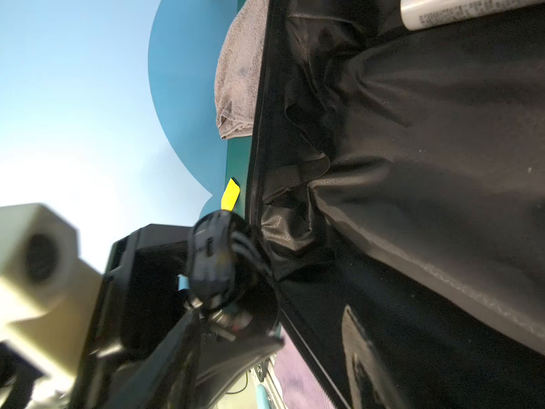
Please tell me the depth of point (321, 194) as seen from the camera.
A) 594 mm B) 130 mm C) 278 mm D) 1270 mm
C
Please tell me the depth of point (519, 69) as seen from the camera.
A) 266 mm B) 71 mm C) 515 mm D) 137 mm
D
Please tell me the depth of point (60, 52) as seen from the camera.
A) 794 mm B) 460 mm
B
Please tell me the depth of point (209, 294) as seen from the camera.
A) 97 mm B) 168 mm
A
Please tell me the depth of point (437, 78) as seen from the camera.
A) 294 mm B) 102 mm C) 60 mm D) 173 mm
D
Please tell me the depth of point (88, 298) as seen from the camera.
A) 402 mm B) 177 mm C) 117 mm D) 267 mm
C
